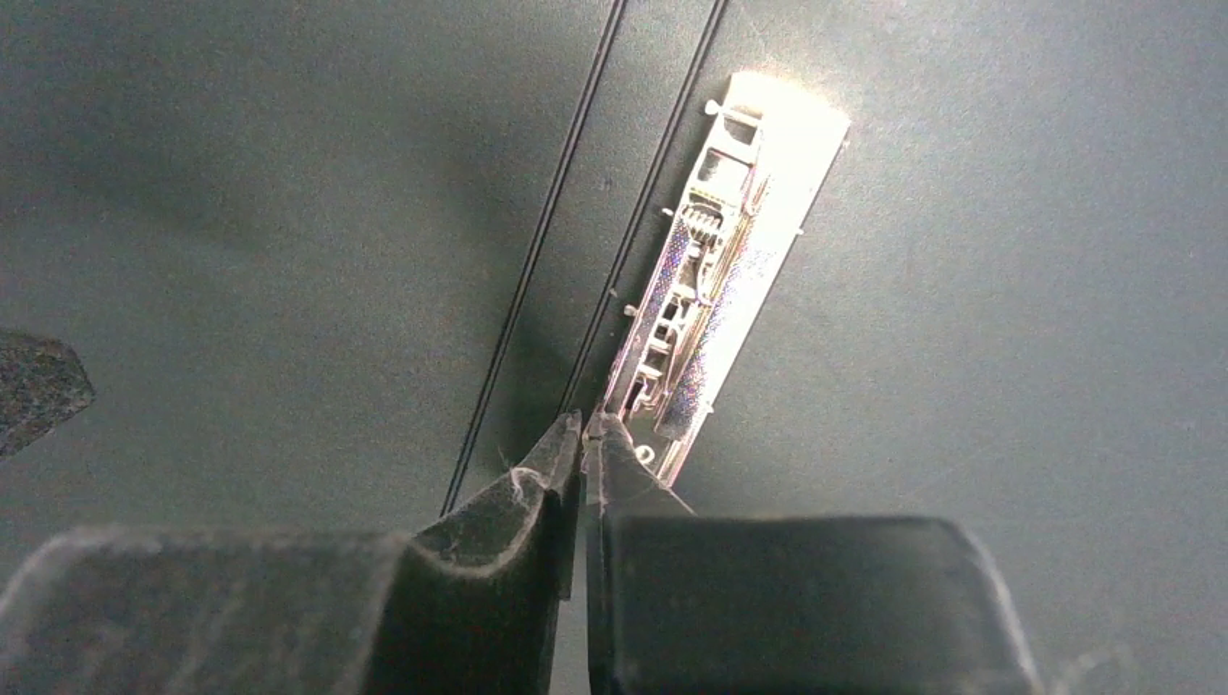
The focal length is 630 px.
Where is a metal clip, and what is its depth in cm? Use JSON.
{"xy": [778, 131], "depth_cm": 13.6}
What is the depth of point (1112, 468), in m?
0.17
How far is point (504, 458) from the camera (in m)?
0.17
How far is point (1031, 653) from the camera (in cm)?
19.0
